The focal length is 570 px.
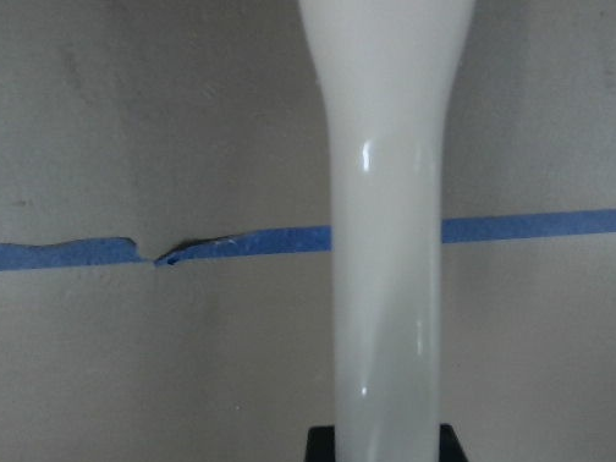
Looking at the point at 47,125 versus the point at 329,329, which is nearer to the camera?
the point at 47,125

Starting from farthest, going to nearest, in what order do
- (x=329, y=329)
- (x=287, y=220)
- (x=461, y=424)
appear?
(x=461, y=424) → (x=329, y=329) → (x=287, y=220)

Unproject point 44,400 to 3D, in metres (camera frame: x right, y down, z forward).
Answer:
(-0.100, 0.064, 0.217)

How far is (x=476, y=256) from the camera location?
207 millimetres

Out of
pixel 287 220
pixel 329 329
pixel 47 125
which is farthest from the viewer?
pixel 329 329

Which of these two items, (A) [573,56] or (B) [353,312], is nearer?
(B) [353,312]

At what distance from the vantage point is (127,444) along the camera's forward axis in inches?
9.14

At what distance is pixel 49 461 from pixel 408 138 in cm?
20.6

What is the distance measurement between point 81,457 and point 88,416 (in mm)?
24

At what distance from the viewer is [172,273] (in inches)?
7.76

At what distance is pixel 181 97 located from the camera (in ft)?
0.559

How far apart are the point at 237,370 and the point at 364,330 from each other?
4.51 inches

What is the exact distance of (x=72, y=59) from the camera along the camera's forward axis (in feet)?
0.534

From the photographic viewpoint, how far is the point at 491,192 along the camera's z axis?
0.196 metres

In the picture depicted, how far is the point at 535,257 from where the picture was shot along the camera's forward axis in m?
0.211

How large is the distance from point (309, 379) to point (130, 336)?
7.1 centimetres

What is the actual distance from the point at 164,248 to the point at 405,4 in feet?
0.388

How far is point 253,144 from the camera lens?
17.9 centimetres

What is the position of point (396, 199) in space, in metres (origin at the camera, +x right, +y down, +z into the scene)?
(0.018, -0.006, 0.114)

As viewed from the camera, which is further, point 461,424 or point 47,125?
point 461,424

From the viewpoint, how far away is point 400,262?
0.116m

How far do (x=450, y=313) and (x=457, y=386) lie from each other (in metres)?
0.040

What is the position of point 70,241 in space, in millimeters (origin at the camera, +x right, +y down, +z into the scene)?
(-77, 3, 188)
